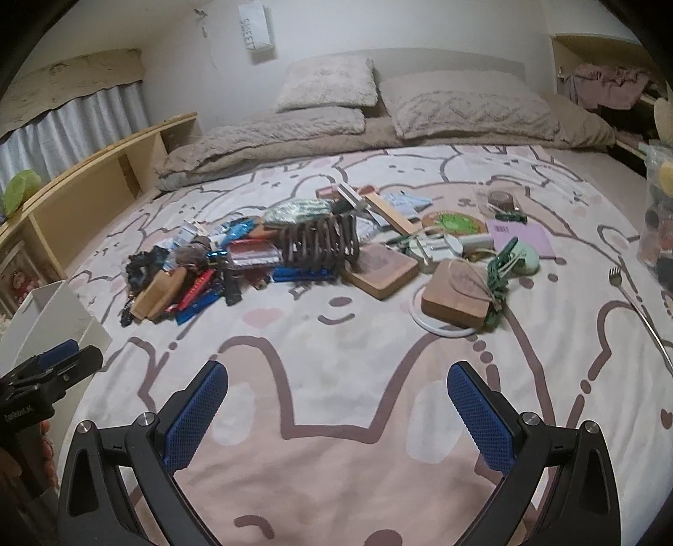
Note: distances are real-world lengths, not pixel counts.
Pixel (300, 311) lies at a distance from pixel (254, 411) of about 115 millimetres.
When pixel (203, 141) and pixel (488, 146) are compared by distance to the camera, the closer is pixel (488, 146).
The camera is separated from pixel (275, 492) by 133 millimetres.
Pixel (341, 70) has a depth from the camera of 728 millimetres.
The z-distance from the camera to pixel (230, 226) is 434 millimetres.
